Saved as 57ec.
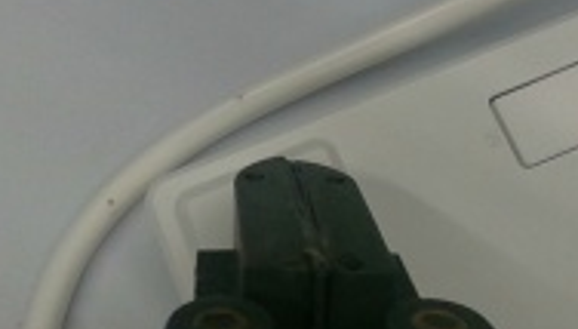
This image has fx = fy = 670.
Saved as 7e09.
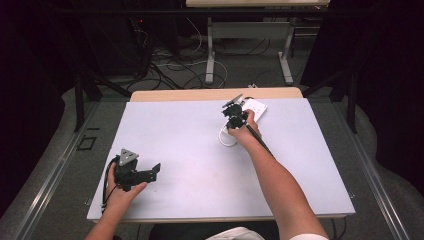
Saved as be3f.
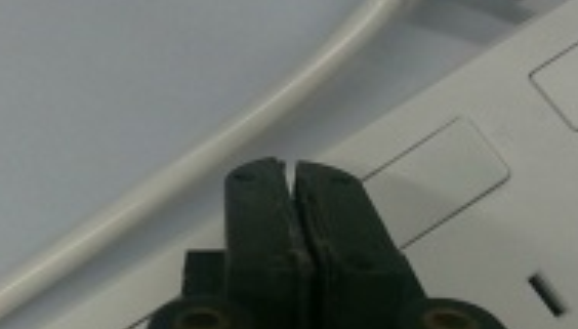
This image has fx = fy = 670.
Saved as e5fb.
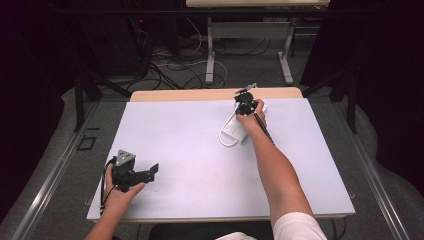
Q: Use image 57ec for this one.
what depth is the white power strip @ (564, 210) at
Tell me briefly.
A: 117 mm, roughly.
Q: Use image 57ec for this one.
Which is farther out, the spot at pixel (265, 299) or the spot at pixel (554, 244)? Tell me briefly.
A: The spot at pixel (554, 244) is deeper.
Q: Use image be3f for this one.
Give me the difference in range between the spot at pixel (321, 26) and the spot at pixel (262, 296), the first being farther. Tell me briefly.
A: 83 mm.
